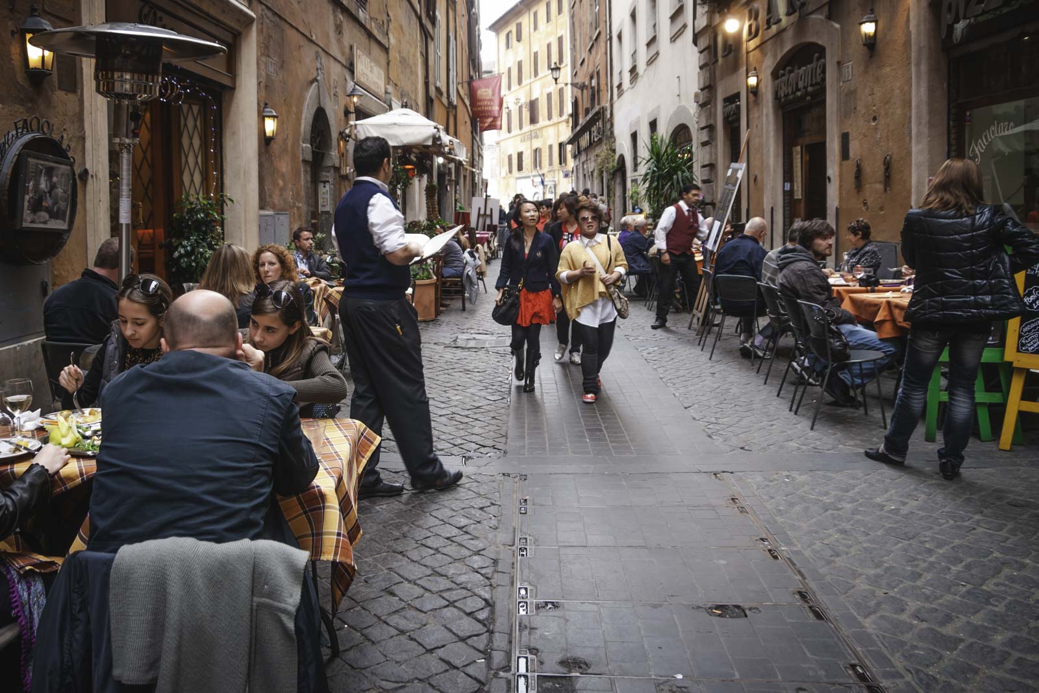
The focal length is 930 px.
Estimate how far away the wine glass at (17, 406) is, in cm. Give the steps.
Edges: (23, 378), (18, 431)
True size ≈ 20.3 cm
Apparent size = √((23 − 18)² + (431 − 378)²) = 53 px
Depth = focal length × true size ÷ apparent size = 930 × 20.3 ÷ 53 = 356.2 cm
